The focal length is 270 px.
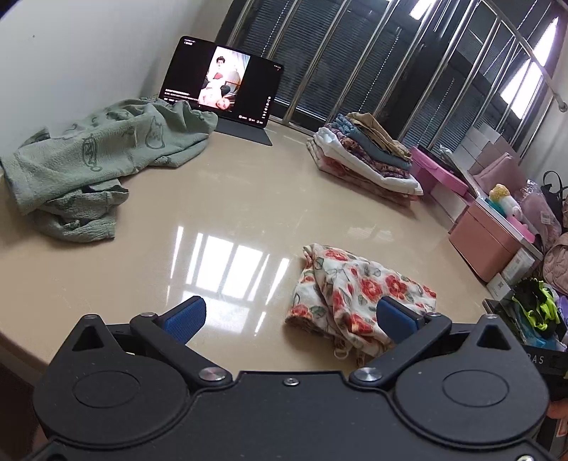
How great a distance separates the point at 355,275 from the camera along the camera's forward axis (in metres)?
0.23

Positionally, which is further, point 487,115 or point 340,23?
point 487,115

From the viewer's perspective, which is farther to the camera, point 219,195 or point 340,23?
point 340,23

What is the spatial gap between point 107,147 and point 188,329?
24.8 cm

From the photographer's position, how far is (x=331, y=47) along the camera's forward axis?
69.1cm

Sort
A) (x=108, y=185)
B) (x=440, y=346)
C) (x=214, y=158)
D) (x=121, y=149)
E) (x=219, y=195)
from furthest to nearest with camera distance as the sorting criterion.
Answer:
(x=214, y=158)
(x=219, y=195)
(x=121, y=149)
(x=108, y=185)
(x=440, y=346)

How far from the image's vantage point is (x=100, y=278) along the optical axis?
16.4 cm

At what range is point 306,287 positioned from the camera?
0.23 m

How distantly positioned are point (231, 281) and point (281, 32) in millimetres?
756

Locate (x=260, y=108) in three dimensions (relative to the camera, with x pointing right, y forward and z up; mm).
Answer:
(-81, 628, 322)

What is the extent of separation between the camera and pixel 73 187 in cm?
17.8

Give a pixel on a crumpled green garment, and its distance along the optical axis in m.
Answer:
(92, 160), 0.217 m

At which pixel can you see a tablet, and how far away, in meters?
(220, 89), 0.571 meters

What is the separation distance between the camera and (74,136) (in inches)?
8.06

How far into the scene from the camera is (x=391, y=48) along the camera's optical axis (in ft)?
2.39

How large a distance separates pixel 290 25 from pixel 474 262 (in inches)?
34.27

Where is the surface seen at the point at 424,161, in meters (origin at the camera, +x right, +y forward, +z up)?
(0.431, 0.759, 0.234)

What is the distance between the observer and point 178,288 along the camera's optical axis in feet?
0.64

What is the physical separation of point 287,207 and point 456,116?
0.87 m
